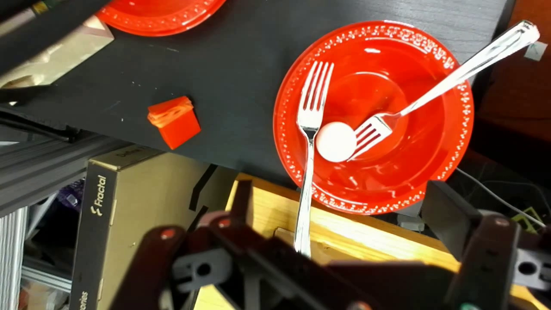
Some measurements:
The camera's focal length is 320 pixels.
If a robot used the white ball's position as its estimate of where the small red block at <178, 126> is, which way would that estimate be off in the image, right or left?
right
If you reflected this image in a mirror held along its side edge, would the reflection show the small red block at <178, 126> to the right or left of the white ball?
right
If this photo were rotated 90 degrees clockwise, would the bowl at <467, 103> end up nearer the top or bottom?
bottom
